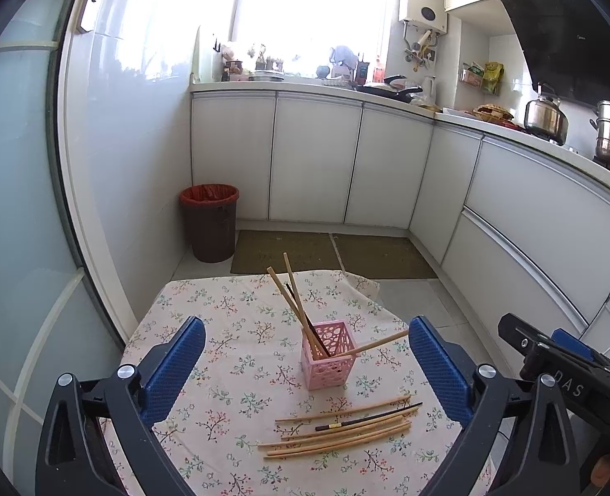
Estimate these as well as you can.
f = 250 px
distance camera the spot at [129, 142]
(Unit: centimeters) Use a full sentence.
The distance between the lens and the spot at [129, 142] is 54.1 centimeters.
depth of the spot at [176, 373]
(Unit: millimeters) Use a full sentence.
The spot at [176, 373] lies at roughly 78 millimeters from the camera.
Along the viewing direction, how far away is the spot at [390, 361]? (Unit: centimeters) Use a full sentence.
The range from the camera to the spot at [390, 361] is 44.3 centimeters.
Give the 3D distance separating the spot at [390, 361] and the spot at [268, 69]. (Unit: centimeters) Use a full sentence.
Measured point to point, the spot at [390, 361] and the spot at [268, 69] are 173.9 centimeters apart.
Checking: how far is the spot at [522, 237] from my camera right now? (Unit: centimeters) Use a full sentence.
The estimated depth of the spot at [522, 237] from the camera is 59.6 centimeters.
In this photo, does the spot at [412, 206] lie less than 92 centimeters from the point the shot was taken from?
no
